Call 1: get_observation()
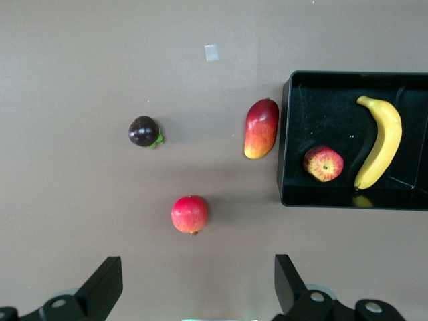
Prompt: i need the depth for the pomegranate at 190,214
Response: 52.1 cm

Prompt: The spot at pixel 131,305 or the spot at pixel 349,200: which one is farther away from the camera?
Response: the spot at pixel 131,305

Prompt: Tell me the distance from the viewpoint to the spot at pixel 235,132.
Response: 54.9 cm

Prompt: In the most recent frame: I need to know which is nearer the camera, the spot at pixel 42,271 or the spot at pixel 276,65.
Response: the spot at pixel 276,65

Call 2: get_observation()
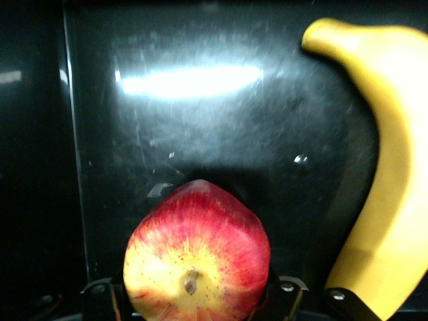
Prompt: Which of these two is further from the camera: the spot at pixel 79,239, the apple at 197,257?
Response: the spot at pixel 79,239

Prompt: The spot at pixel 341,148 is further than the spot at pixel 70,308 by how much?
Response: 6.1 cm

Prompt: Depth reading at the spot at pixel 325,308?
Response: 10.2 cm

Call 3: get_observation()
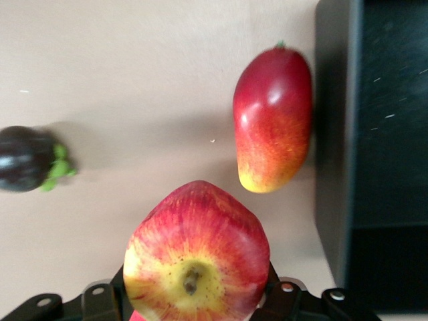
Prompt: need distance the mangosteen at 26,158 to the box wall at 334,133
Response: 25.3 cm

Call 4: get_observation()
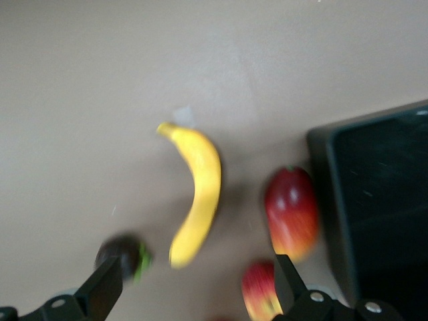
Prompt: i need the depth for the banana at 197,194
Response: 32.1 cm

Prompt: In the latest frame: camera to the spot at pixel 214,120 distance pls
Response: 33.7 cm

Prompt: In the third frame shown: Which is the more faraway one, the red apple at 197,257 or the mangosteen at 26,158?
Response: the mangosteen

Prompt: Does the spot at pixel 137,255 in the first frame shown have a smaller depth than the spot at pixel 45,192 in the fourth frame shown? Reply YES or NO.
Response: NO

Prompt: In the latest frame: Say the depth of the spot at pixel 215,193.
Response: 31.8 cm

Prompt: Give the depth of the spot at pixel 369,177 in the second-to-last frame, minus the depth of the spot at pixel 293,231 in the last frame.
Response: -5.5 cm

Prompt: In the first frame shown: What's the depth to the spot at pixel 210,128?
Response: 55.0 cm

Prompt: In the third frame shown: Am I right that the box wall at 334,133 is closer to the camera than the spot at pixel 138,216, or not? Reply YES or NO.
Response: YES

